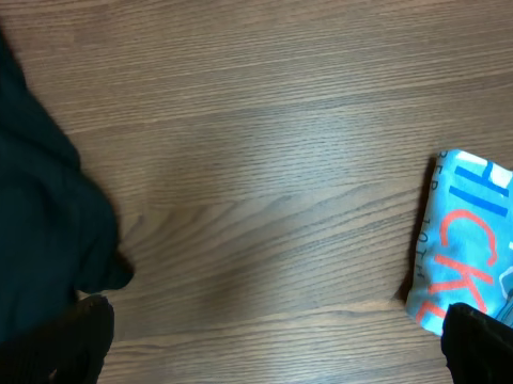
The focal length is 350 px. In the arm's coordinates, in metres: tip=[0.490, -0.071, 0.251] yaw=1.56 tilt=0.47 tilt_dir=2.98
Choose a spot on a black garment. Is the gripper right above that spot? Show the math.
Black garment: at (28, 228)
Spot straight below the gripper: (258, 228)
Offset right in the picture: about -0.205 m
Offset up in the picture: about 0.001 m
Picture right, in the arm's axes = (cos(yaw), sin(yaw)) = (cos(1.56), sin(1.56)) = (0.011, 1.000)
Picture up, in the arm's axes = (-sin(yaw), cos(yaw)) = (-1.000, 0.011)
Move = offset right * picture right + offset up * picture up = -0.205 * (0.011, 1.000) + 0.001 * (-1.000, 0.011) = (-0.003, -0.205) m
Target = tip + move = (0.490, -0.071) + (-0.003, -0.205) = (0.487, -0.276) m
Distance to move = sqrt((-0.003)^2 + (-0.205)^2) = 0.205 m
Lined up (within 0.02 m)? 0.205 >= 0.02, so no
